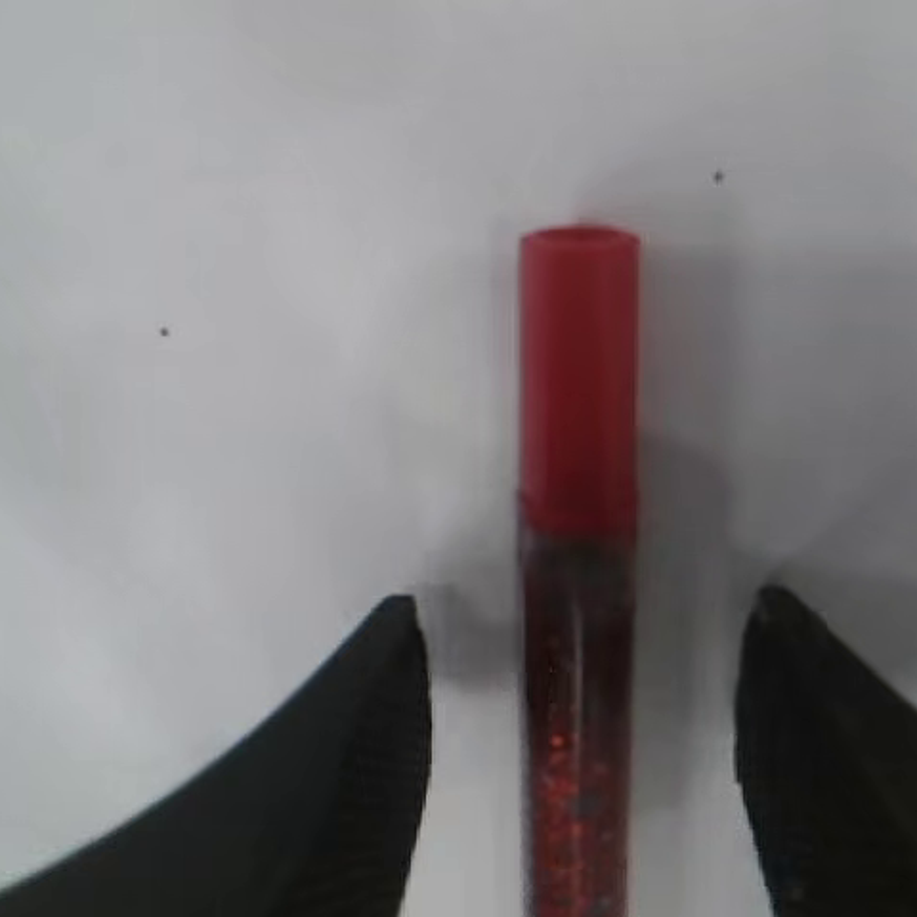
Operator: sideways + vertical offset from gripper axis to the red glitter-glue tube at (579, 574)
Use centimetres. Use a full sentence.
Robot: Depth aside, aligning with the red glitter-glue tube at (579, 574) needs a move of 0.0 cm to the right and 1.5 cm up.
